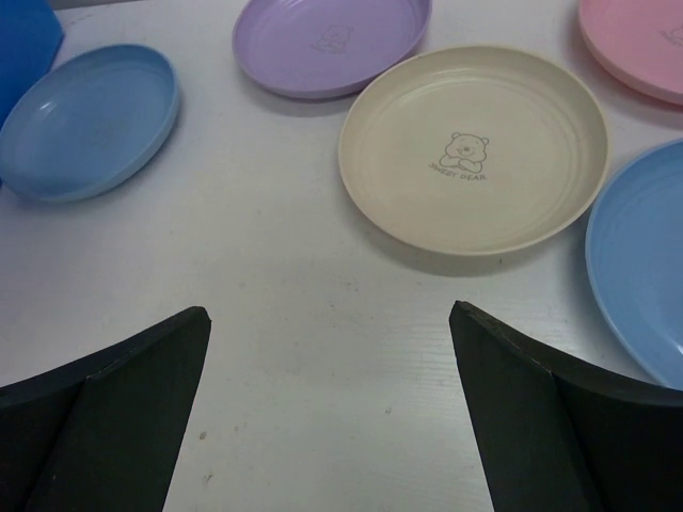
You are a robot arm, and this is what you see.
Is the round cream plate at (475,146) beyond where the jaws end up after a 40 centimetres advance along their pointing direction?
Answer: nope
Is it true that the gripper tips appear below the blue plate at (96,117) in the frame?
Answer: yep
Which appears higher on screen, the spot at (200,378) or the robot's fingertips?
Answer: the robot's fingertips
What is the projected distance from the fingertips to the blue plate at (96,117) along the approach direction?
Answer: 32.5 centimetres
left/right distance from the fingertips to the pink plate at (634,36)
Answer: right by 25.3 centimetres
